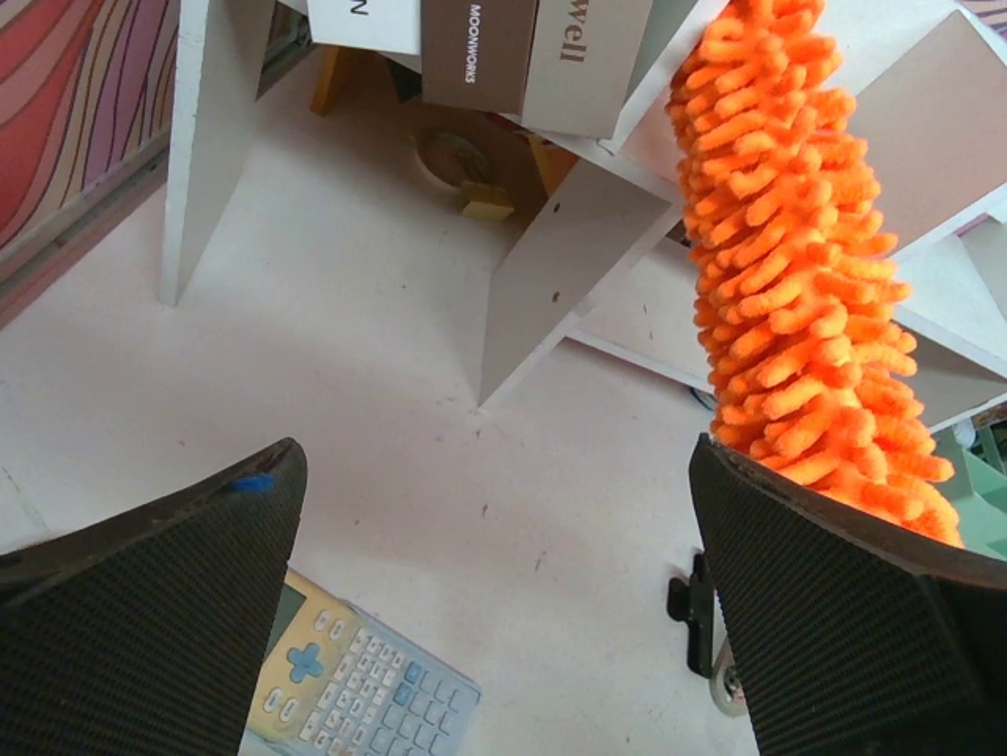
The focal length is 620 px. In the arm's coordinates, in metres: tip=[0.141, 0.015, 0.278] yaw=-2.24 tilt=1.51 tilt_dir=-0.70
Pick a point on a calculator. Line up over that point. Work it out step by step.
Calculator: at (343, 689)
Where the gripper would land: (283, 654)
Error right in the image: about 0.037 m
Error up in the image: about -0.014 m
Image right, in the arm's axes = (cos(yaw), sin(yaw)) = (cos(-2.24), sin(-2.24)) = (-0.620, -0.784)
Image up, in the arm's axes = (-sin(yaw), cos(yaw)) = (0.784, -0.620)
Move = error right * image right + error up * image up = 0.037 * (-0.620, -0.784) + (-0.014) * (0.784, -0.620) = (-0.034, -0.020) m
New position = tip + move = (0.141, 0.015) + (-0.034, -0.020) = (0.107, -0.005) m
Length of the move = sqrt((-0.034)^2 + (-0.020)^2) = 0.039 m
Lined up before the move (within 0.02 m)? 0.039 >= 0.02, so no
